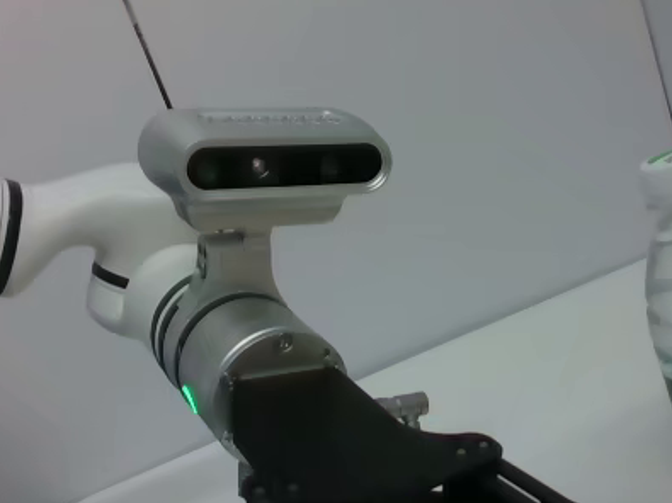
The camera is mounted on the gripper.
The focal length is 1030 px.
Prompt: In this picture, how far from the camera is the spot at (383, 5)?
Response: Around 827 mm.

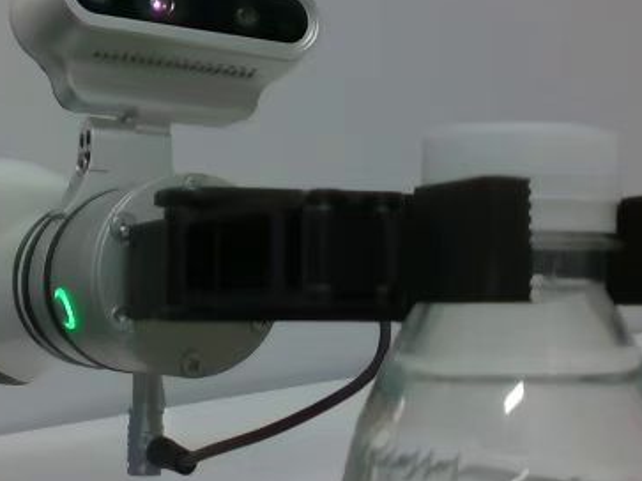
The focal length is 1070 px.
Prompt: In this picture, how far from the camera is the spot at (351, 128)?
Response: Around 744 mm.

